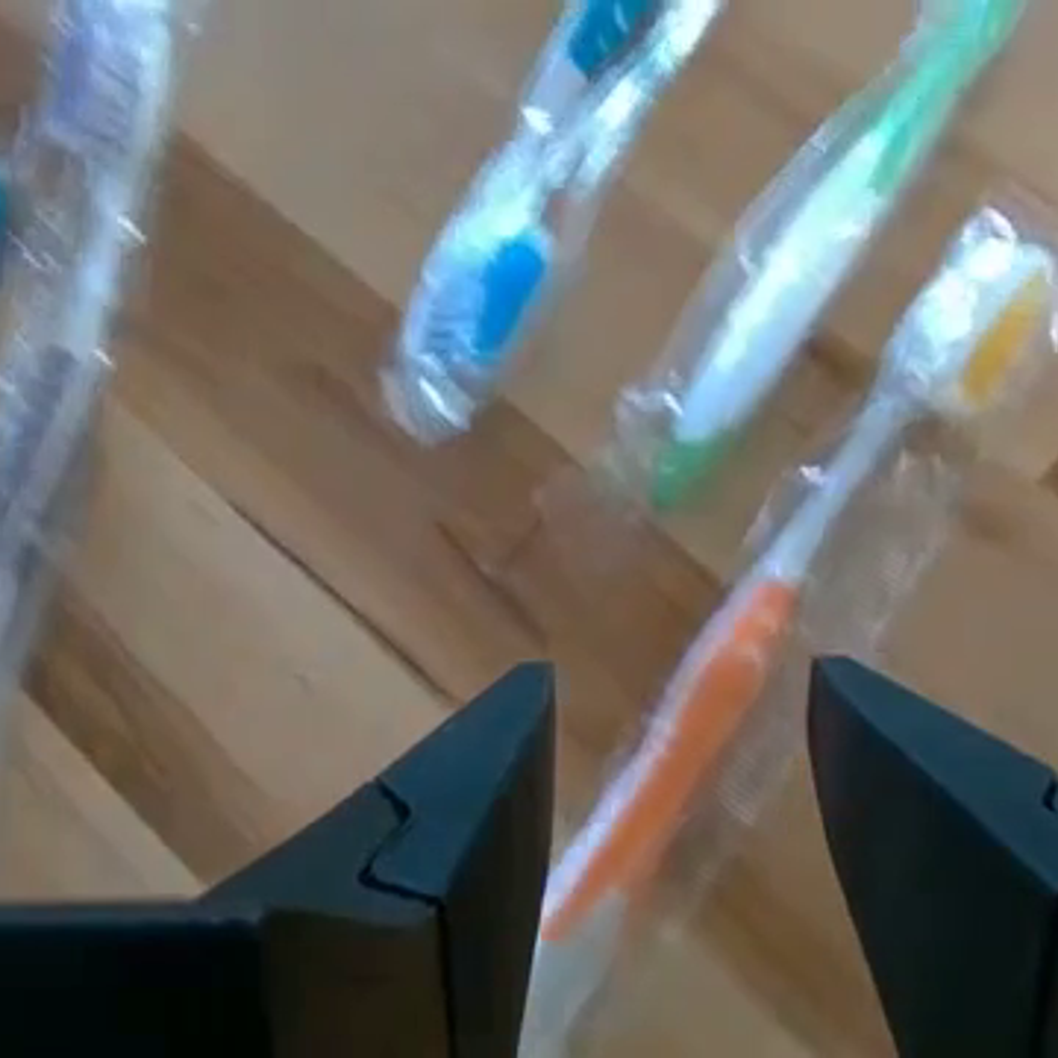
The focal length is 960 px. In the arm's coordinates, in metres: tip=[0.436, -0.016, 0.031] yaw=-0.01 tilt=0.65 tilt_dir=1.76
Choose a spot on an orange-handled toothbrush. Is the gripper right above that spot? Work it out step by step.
Orange-handled toothbrush: at (780, 601)
Where the gripper would land: (712, 711)
Offset right in the picture ≈ 0.011 m
Offset up in the picture ≈ 0.017 m
Picture right, in the arm's axes = (cos(yaw), sin(yaw)) = (cos(-0.01), sin(-0.01)) = (1.000, -0.010)
Picture up, in the arm's axes = (-sin(yaw), cos(yaw)) = (0.010, 1.000)
Move = offset right × picture right + offset up × picture up = 0.011 × (1.000, -0.010) + 0.017 × (0.010, 1.000) = (0.011, 0.017) m
Target = tip + move = (0.436, -0.016) + (0.011, 0.017) = (0.447, 0.001) m
Length of the move = √(0.011² + 0.017²) = 0.02025 m
Lined up (within 0.02 m)? 0.02025 ≥ 0.02, so no
